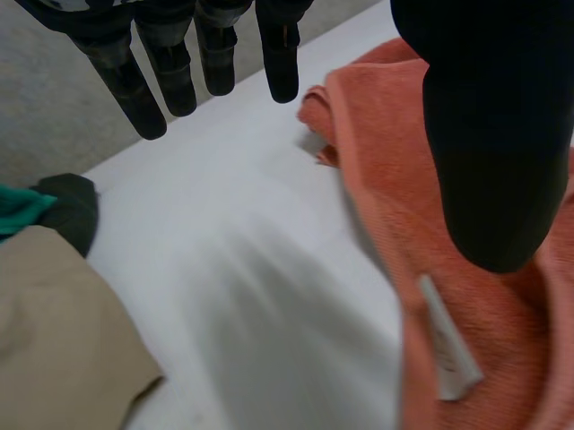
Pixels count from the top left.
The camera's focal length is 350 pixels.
spatial distance the surface at (402,222) to the surface at (13,254)	36.4 cm.
distance from camera to the surface at (376,255)	24.3 cm.
the surface at (7,180) depth (from camera)	60.1 cm.
depth reading for the surface at (178,167)	49.0 cm.
lens-to-surface at (13,254) distance	34.3 cm.
viewer distance to the surface at (20,355)	24.4 cm.
Distance (the surface at (20,355), the surface at (376,255))	25.7 cm.
larger camera distance the surface at (402,222) or the surface at (39,61)	The surface at (39,61).
